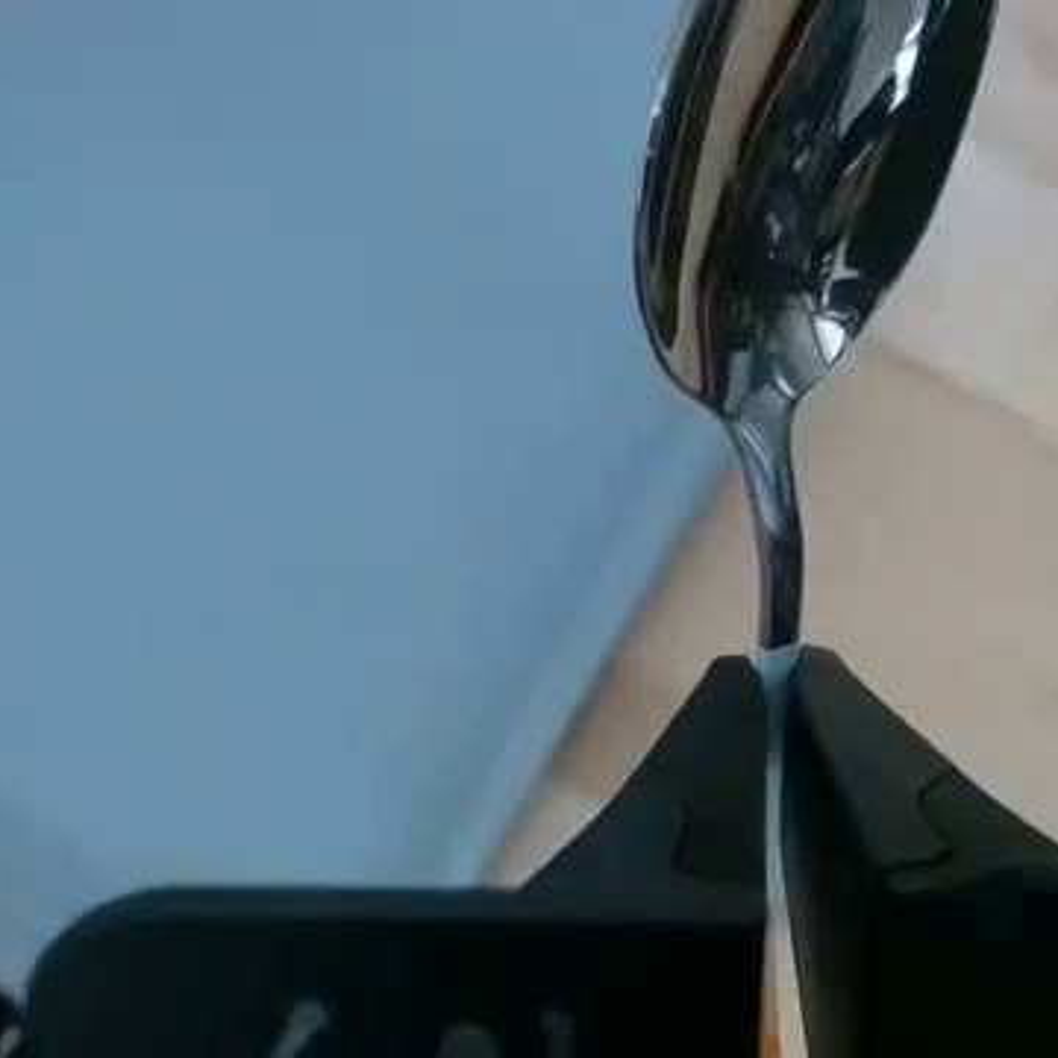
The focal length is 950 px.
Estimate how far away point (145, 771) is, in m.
0.255
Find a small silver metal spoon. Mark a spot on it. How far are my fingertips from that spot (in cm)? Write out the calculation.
Where the fingertips would meet: at (746, 696), depth ≈ 10.9 cm
Small silver metal spoon: at (800, 177), depth ≈ 9.2 cm
Ahead = object depth - fingertip depth = 9.2 - 10.9 = -1.7 cm
Right of the fingertips ≈ 0.4 cm
Down from the fingertips ≈ -5.3 cm
Total distance = sqrt(ahead^2 + right^2 + down^2) = sqrt((-1.7)^2 + 0.4^2 + (-5.3)^2) = 5.6 cm
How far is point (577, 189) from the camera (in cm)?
21.3
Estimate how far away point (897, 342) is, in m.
0.208
